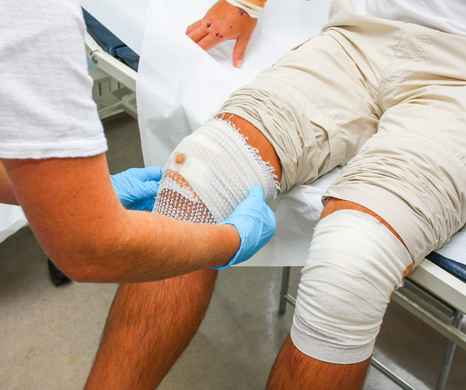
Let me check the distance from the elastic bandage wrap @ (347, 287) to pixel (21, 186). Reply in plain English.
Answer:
Best guess: 17.6 inches.
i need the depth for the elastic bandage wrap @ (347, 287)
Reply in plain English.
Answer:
Around 32.7 inches.
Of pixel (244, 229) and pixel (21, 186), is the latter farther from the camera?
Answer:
no
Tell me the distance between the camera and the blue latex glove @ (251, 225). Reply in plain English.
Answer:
Depth: 35.5 inches.
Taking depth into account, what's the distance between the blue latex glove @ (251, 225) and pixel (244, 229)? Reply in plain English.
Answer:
They're about 0.7 inches apart.
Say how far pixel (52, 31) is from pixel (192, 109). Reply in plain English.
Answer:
About 21.5 inches.
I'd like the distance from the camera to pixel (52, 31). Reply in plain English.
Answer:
I'd estimate 24.8 inches.
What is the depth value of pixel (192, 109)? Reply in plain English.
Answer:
I'd estimate 45.9 inches.
